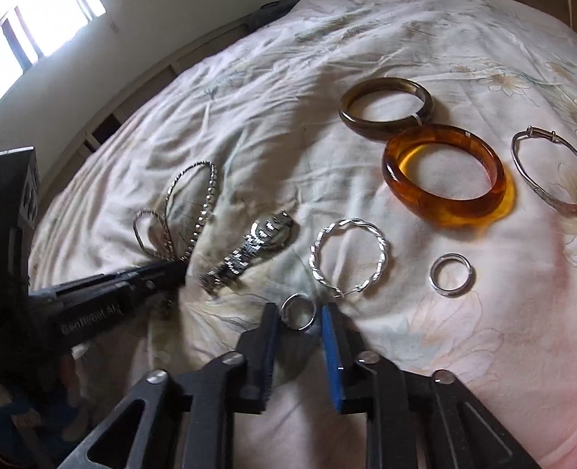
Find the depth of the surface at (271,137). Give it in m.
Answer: about 0.171 metres
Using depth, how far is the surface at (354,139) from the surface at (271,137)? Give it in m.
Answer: about 0.059 metres
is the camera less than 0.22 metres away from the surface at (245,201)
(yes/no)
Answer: yes
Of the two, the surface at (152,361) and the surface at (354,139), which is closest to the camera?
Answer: the surface at (152,361)
